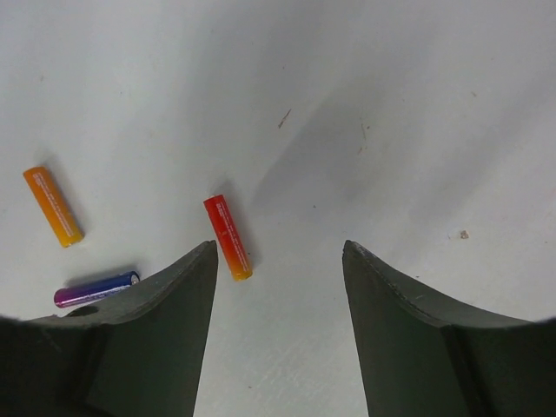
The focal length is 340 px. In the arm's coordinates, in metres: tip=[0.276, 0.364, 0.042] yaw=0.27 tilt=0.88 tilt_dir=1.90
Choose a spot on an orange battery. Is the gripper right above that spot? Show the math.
Orange battery: at (49, 197)
Where the gripper would land: (283, 243)
Offset right in the image ~ -0.118 m
Offset up in the image ~ 0.024 m
Image right, in the arm's axes = (cos(yaw), sin(yaw)) = (cos(0.27), sin(0.27)) = (0.964, 0.267)
Image up, in the arm's axes = (-sin(yaw), cos(yaw)) = (-0.267, 0.964)
Move = offset right * image right + offset up * image up = -0.118 * (0.964, 0.267) + 0.024 * (-0.267, 0.964) = (-0.120, -0.008) m
Target = tip + move = (0.276, 0.364) + (-0.120, -0.008) = (0.156, 0.356) m
Distance to move = sqrt((-0.120)**2 + (-0.008)**2) = 0.120 m
Lined up (within 0.02 m)? 0.120 >= 0.02, so no
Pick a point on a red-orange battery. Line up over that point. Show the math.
Red-orange battery: at (217, 208)
Where the gripper would land: (283, 243)
Offset right in the image ~ -0.030 m
Offset up in the image ~ 0.019 m
Image right, in the arm's axes = (cos(yaw), sin(yaw)) = (cos(0.27), sin(0.27)) = (0.964, 0.267)
Image up, in the arm's axes = (-sin(yaw), cos(yaw)) = (-0.267, 0.964)
Move = offset right * image right + offset up * image up = -0.030 * (0.964, 0.267) + 0.019 * (-0.267, 0.964) = (-0.034, 0.010) m
Target = tip + move = (0.276, 0.364) + (-0.034, 0.010) = (0.242, 0.374) m
Distance to move = sqrt((-0.034)**2 + 0.010**2) = 0.035 m
Lined up before moving (within 0.02 m)? 0.035 >= 0.02, so no
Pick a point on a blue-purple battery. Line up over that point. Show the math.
Blue-purple battery: at (66, 297)
Where the gripper would land: (283, 243)
Offset right in the image ~ -0.110 m
Offset up in the image ~ -0.027 m
Image right, in the arm's axes = (cos(yaw), sin(yaw)) = (cos(0.27), sin(0.27)) = (0.964, 0.267)
Image up, in the arm's axes = (-sin(yaw), cos(yaw)) = (-0.267, 0.964)
Move = offset right * image right + offset up * image up = -0.110 * (0.964, 0.267) + (-0.027) * (-0.267, 0.964) = (-0.099, -0.055) m
Target = tip + move = (0.276, 0.364) + (-0.099, -0.055) = (0.177, 0.309) m
Distance to move = sqrt((-0.099)**2 + (-0.055)**2) = 0.113 m
Lined up before moving (within 0.02 m)? 0.113 >= 0.02, so no
